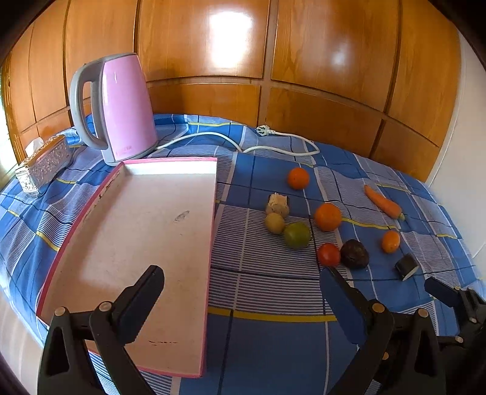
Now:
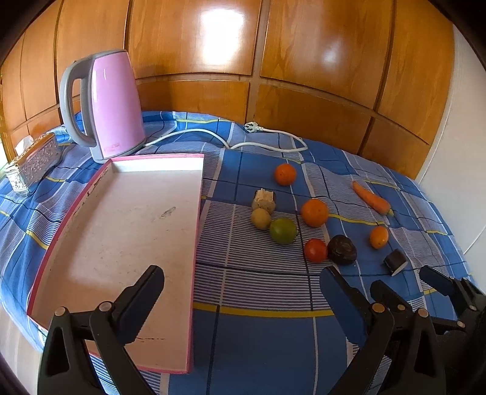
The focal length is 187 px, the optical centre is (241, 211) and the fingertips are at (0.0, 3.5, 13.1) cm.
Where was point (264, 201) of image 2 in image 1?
[278, 205]
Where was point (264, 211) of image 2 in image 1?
[277, 215]
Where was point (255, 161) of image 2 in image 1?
[268, 165]
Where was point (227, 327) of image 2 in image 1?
[241, 331]
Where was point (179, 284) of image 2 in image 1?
[192, 289]
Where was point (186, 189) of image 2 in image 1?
[199, 192]
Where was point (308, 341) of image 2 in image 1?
[320, 345]
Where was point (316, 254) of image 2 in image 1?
[330, 259]
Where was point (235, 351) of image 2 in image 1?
[248, 355]
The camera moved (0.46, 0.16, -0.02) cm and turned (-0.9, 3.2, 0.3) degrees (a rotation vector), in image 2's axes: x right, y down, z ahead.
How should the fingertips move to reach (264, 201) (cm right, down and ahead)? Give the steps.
Same point in image 1: (278, 205)
Lens distortion: small
Corrected for the turn = (278, 205) rotated by (0.9, -3.2, -0.3) degrees = (267, 202)
Parallax in x = 267 - 264 = 3 px, too small to triangulate
Depth ≈ 24.4 cm
Right of the camera = (x - centre x) × depth / focal length = (264 - 241) × 24.4 / 187 = 3.0 cm
Down from the camera = (y - centre y) × depth / focal length = (201 - 211) × 24.4 / 187 = -1.3 cm
From the fingertips = (right, down, depth) - fingertips = (3.0, -1.3, 24.4) - (0.0, 3.5, 13.1) = (3.0, -4.8, 11.3) cm
Between the fingers? no
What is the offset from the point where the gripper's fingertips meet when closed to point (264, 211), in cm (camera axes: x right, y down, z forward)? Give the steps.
Same point in image 1: (277, 215)
Lens distortion: small
Corrected for the turn = (277, 215) rotated by (0.9, -3.2, -0.3) degrees = (266, 212)
Parallax in x = 266 - 264 = 2 px, too small to triangulate
Depth ≈ 23.5 cm
Right of the camera = (x - centre x) × depth / focal length = (264 - 241) × 23.5 / 187 = 2.9 cm
Down from the camera = (y - centre y) × depth / focal length = (211 - 211) × 23.5 / 187 = 0.0 cm
From the fingertips = (right, down, depth) - fingertips = (2.9, 0.0, 23.5) - (0.0, 3.5, 13.1) = (2.9, -3.5, 10.4) cm
Between the fingers? no
